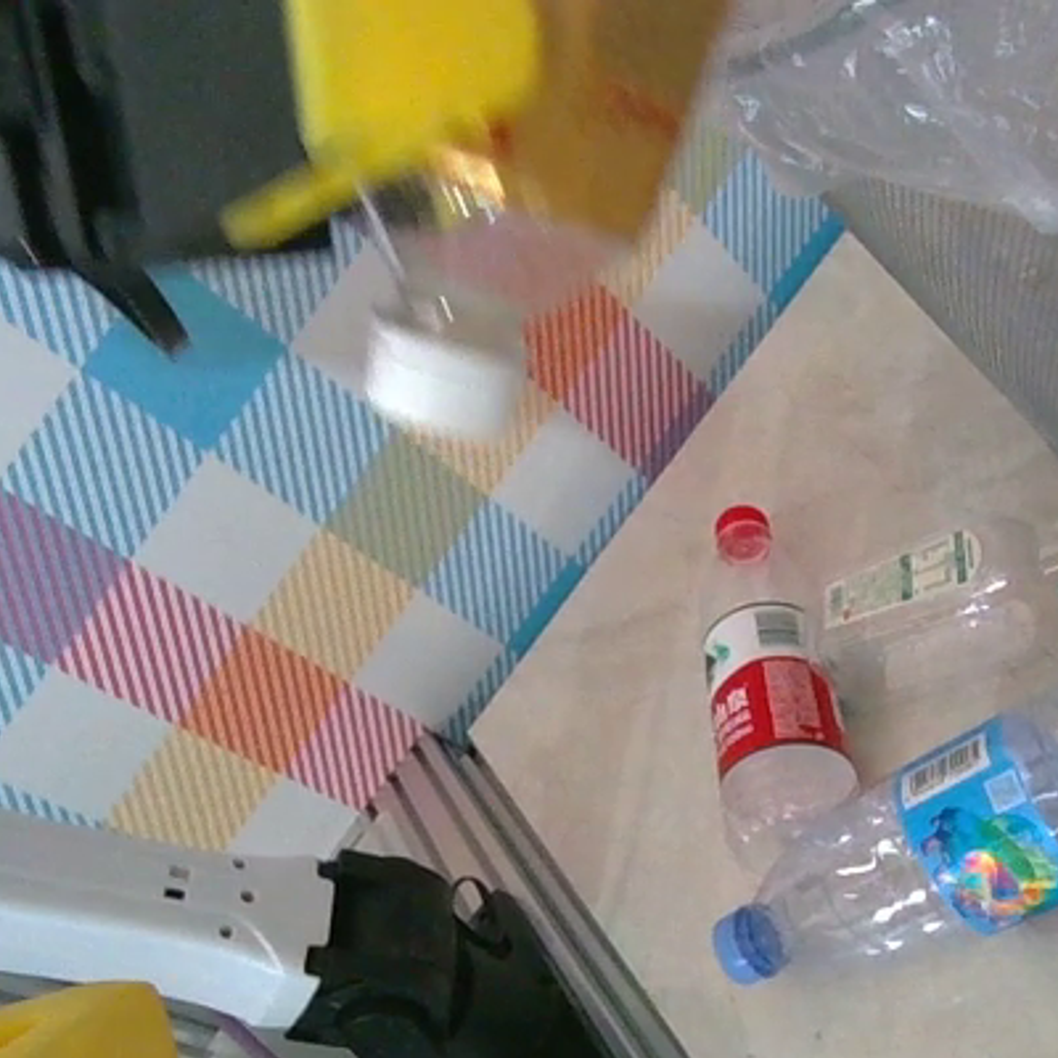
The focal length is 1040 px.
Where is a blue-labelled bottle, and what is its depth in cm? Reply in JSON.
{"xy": [1046, 805], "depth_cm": 35.3}
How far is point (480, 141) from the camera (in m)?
0.159
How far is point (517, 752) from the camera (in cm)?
71.9
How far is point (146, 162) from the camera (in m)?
0.159
